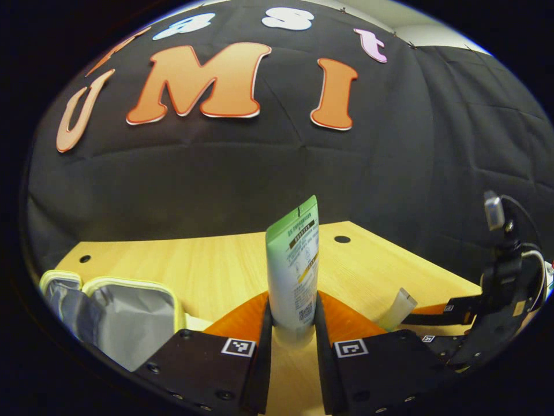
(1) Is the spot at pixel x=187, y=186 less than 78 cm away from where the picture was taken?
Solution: Yes
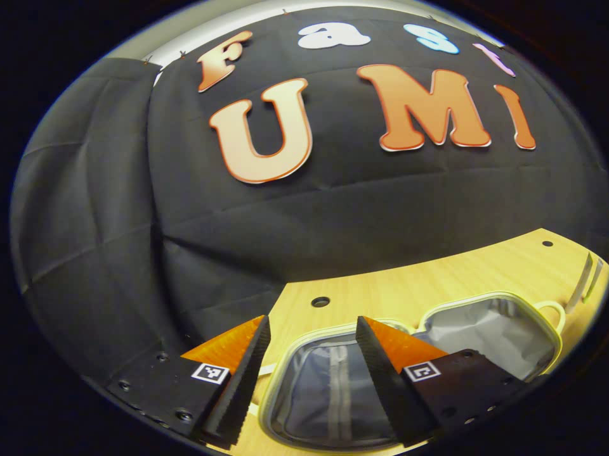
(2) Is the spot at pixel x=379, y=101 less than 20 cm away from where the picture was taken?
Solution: No
